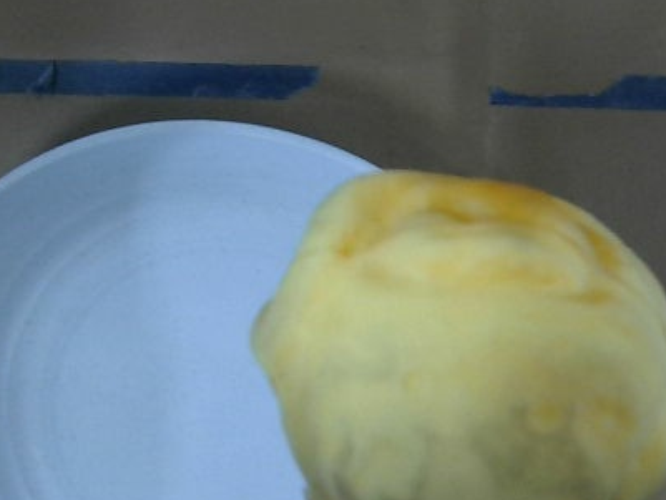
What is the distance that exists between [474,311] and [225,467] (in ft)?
0.563

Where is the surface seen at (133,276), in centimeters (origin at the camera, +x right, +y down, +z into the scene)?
(-6.2, 0.8, 24.8)

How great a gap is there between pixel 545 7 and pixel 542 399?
147 mm

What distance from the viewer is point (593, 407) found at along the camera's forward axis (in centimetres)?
10.7

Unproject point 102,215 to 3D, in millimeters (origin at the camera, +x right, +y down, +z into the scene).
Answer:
(-69, -11, 238)

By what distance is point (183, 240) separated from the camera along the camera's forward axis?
243 mm

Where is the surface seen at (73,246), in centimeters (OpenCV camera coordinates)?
(-7.9, -0.1, 24.3)

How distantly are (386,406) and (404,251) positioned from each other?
0.075 ft

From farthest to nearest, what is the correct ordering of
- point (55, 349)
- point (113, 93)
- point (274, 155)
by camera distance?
point (55, 349) → point (113, 93) → point (274, 155)

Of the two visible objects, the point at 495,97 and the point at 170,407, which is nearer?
the point at 495,97

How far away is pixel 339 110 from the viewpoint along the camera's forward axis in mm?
230

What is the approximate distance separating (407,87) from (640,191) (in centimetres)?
7.8

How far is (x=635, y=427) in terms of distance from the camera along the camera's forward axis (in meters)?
0.108

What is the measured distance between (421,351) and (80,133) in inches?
6.50

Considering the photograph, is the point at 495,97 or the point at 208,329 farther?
the point at 208,329

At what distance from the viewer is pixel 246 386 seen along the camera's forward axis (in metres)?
0.255

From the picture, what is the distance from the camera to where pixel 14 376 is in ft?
0.847

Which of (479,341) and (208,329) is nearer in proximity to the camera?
(479,341)

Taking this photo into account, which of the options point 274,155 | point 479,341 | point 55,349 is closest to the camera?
point 479,341

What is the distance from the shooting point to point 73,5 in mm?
229

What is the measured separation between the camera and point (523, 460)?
0.353 ft

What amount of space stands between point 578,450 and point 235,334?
0.517 ft

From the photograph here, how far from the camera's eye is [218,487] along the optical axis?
263 mm
